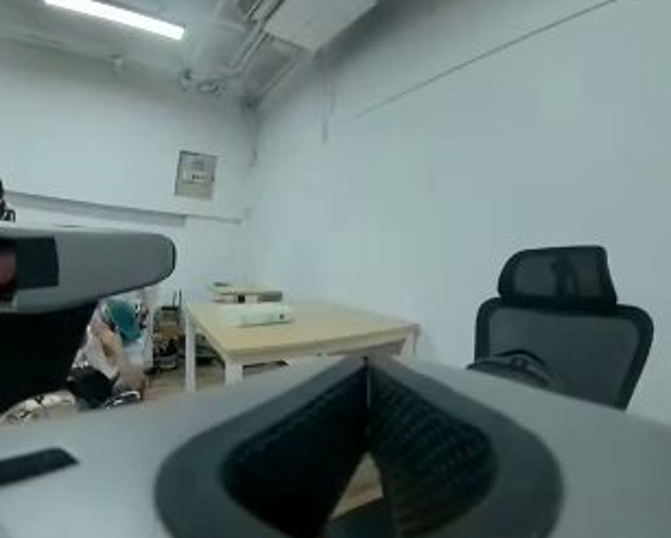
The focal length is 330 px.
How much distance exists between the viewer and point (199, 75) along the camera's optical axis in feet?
9.81

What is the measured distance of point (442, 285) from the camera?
1.50 meters

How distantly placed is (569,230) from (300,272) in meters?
1.96

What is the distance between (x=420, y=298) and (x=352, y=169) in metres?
0.96

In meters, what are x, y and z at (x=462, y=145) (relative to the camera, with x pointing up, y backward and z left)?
(0.556, -1.374, -0.582)

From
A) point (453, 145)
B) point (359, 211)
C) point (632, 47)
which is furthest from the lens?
point (359, 211)

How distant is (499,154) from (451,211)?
0.34m

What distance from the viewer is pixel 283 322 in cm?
156.6

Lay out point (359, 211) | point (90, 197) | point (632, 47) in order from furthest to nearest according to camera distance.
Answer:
point (90, 197) > point (359, 211) > point (632, 47)

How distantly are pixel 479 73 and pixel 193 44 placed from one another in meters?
2.79

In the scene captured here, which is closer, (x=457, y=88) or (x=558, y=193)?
(x=558, y=193)

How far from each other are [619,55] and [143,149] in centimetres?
376.8

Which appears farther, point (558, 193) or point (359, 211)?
point (359, 211)

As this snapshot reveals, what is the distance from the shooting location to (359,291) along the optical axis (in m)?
2.02

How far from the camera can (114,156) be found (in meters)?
2.88

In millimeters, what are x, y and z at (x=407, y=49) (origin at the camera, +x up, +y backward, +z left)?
(1284, -1640, -412)

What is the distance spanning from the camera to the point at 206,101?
128.71 inches

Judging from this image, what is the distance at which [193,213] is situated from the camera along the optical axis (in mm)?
3389

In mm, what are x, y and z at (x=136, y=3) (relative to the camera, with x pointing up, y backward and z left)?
(2218, -2133, 1848)

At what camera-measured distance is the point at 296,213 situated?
269.2 cm

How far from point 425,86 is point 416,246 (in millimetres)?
865

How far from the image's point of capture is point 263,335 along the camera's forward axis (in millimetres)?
1316
